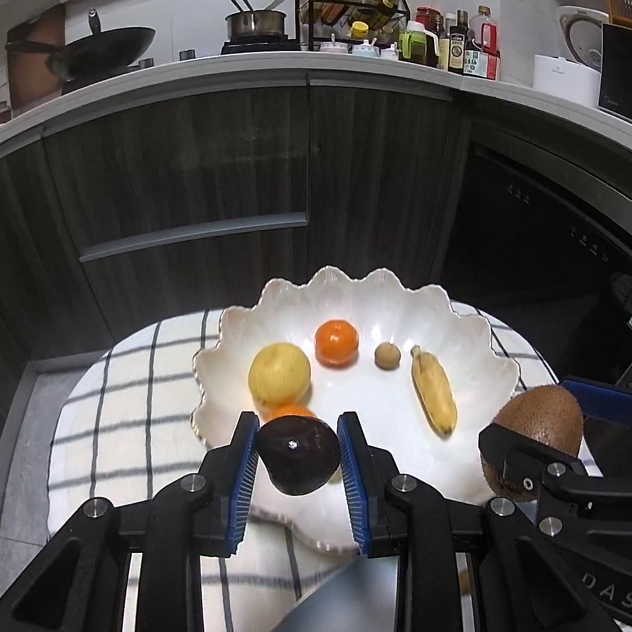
**which is smaller irl, the dark cherry or the lemon**
dark cherry

**If the brown kiwi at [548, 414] stays put, does the small banana need a nudge closer to the camera or farther from the camera to meet it?**
closer

**What is the depth of the white scalloped bowl at [377, 305] relative to the dark cherry, as seen from the camera: closer or farther?**
farther

